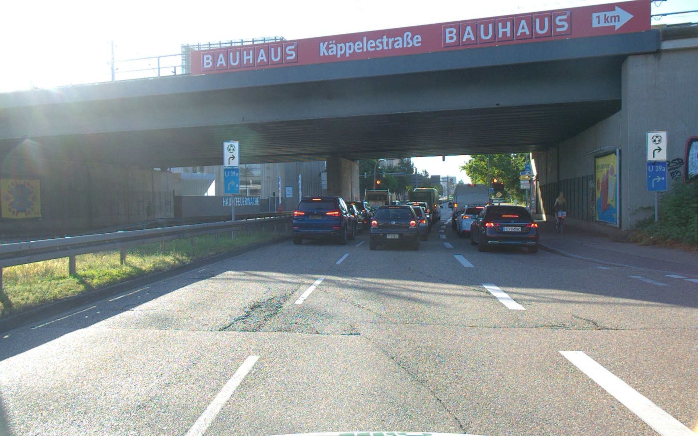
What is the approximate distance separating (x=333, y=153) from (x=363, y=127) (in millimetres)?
16463

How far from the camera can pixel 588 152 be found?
23795 millimetres

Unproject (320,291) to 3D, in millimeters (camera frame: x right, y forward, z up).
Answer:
(-591, 10053, -1252)

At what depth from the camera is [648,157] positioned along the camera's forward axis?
62.2ft

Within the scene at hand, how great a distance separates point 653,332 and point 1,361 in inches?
279

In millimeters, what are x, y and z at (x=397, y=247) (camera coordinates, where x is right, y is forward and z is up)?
(1413, 19459, -1054)

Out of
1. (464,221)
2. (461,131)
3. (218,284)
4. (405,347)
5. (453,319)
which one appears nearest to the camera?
(405,347)

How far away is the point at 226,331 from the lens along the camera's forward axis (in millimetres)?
6963

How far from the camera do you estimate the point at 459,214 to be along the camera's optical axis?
92.8ft

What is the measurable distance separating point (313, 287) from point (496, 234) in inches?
366

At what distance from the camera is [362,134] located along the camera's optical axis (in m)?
32.5

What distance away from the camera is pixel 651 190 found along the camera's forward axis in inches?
788

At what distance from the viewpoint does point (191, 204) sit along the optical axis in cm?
6471

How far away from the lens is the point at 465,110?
24.6 meters

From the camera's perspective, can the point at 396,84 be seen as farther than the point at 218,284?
Yes

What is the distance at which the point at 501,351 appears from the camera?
20.5ft

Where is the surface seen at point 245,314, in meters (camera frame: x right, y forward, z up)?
(-1.48, 8.01, -1.30)

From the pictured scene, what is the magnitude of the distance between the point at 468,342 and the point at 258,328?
253cm

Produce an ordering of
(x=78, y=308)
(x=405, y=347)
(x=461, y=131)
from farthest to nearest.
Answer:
(x=461, y=131) > (x=78, y=308) > (x=405, y=347)

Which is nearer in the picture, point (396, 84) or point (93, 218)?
point (396, 84)

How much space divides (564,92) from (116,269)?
58.9ft

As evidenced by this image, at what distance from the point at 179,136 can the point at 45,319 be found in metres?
25.1

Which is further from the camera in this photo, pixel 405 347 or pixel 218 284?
pixel 218 284
